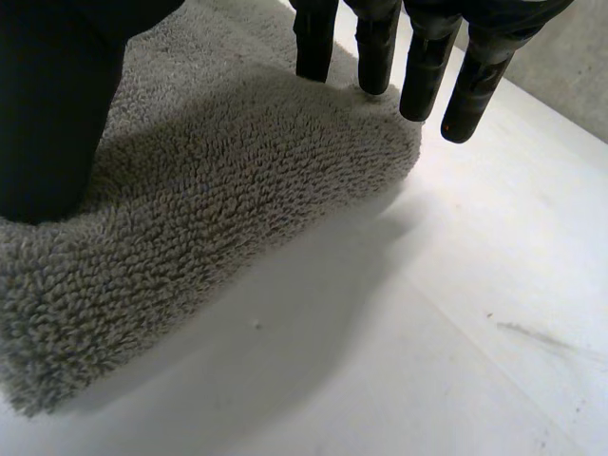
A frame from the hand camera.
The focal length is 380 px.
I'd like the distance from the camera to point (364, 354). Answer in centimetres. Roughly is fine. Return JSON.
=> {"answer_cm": 14}
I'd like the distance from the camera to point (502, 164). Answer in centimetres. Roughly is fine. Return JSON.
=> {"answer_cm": 31}
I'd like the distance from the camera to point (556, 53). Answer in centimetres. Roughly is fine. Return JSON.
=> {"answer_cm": 54}
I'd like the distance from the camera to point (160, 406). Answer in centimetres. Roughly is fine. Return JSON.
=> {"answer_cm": 11}
